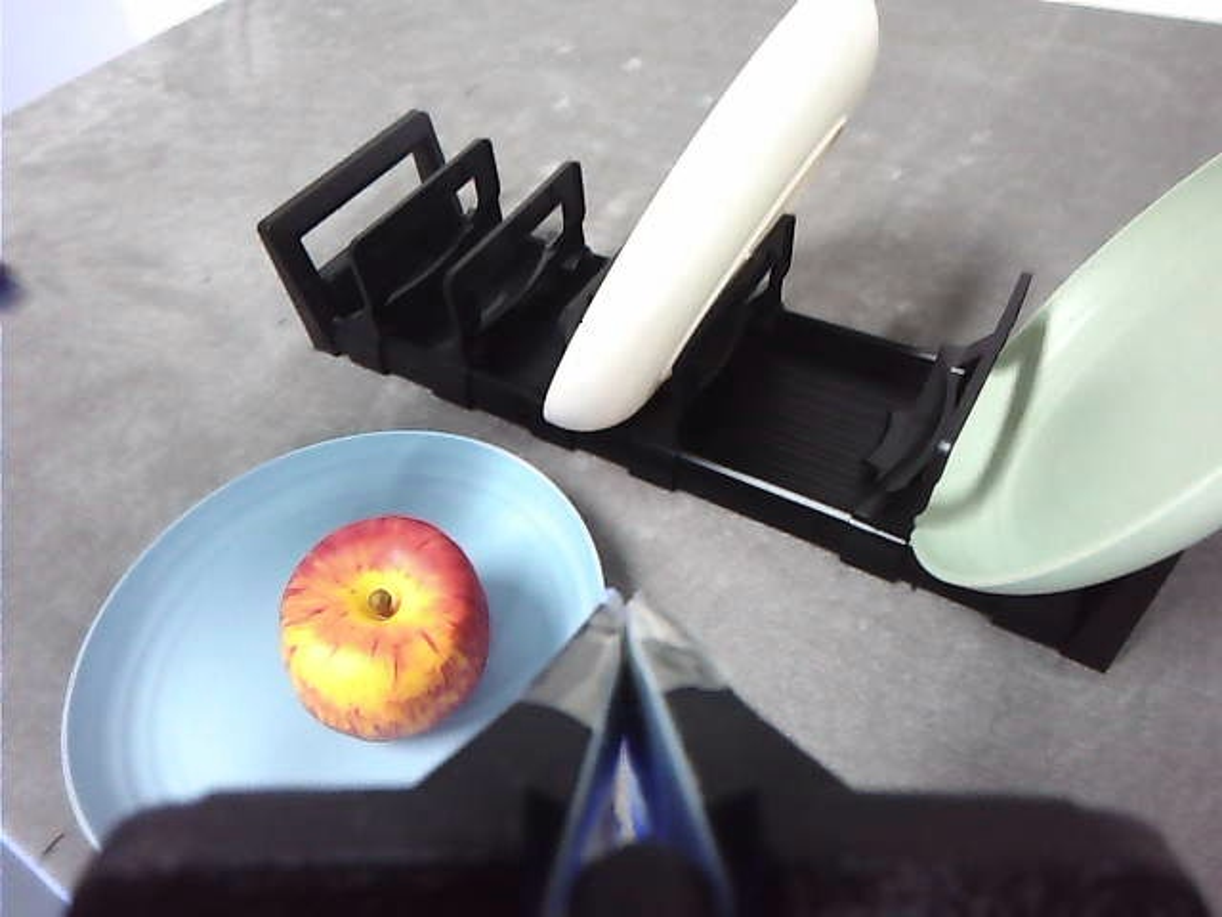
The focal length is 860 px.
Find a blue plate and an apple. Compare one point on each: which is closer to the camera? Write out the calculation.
Blue plate: at (180, 711), depth ≈ 33.0 cm
Apple: at (384, 606), depth ≈ 28.1 cm
Compare the depths: 28.1 < 33.0
Answer: apple
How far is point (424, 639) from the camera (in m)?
0.275
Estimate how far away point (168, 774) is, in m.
0.313
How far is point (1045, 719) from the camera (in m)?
0.302
